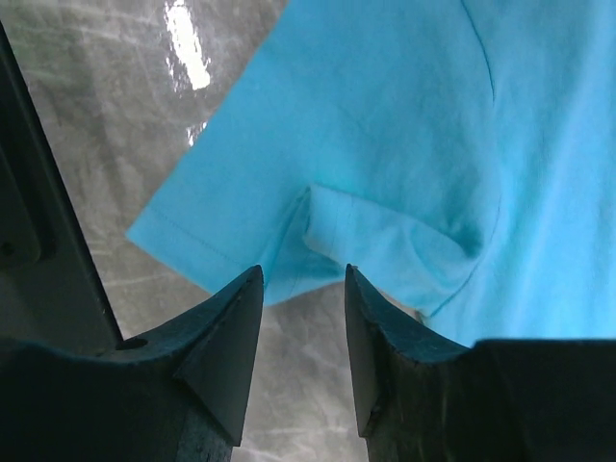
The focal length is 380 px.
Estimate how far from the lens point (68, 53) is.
roughly 16.3 centimetres
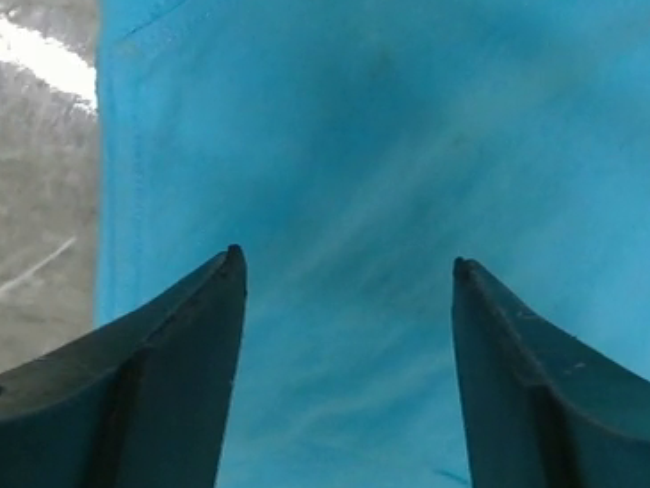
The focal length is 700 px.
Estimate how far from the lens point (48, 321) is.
roughly 20.5 centimetres
